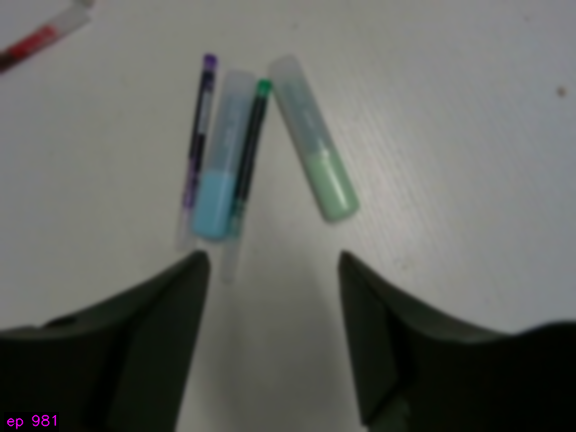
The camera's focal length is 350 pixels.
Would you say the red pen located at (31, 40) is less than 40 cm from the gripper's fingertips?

Yes.

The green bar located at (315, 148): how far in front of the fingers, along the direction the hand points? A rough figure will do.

The green bar located at (315, 148) is 10 cm ahead.

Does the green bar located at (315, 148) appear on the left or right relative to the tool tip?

Confirmed: right.

